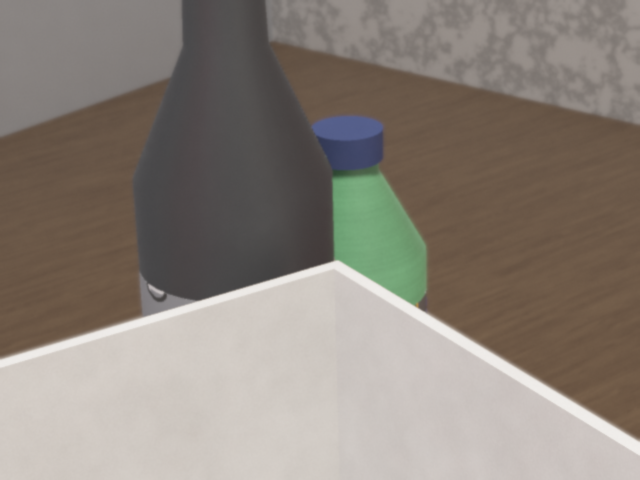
At what distance from the camera does the point at 214,387 appear? I need it in metres.
0.569

The point at 564,301 — depth? I need it in metres.
2.922

Is the point at 558,471 nearer the camera than the point at 623,349, or is it the reverse?
point at 558,471

From this vantage point, how far off is the point at 121,31? I need it in metres.
4.004

camera to the point at 94,381 distance pls
I need it in metres.
0.540

